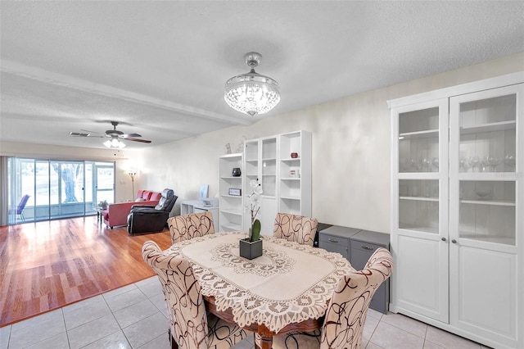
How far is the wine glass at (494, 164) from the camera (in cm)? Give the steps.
Endpoints: (490, 155), (490, 171)
True span ≈ 14.0 cm
Span in the image = 171 − 155 = 16 px
Focal length ≈ 220 px
Distance = focal length × true span / span in the image = 220 × 14.0 / 16 = 192.5 cm
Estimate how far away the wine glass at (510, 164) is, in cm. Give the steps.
Endpoints: (509, 154), (510, 172)
True span ≈ 14.9 cm
Span in the image = √((510 − 509)² + (172 − 154)²) = 18 px
Distance = focal length × true span / span in the image = 220 × 14.9 / 18 = 182.1 cm
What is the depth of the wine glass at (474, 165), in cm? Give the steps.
Endpoints: (474, 156), (474, 172)
True span ≈ 14.8 cm
Span in the image = 172 − 156 = 16 px
Distance = focal length × true span / span in the image = 220 × 14.8 / 16 = 203.5 cm
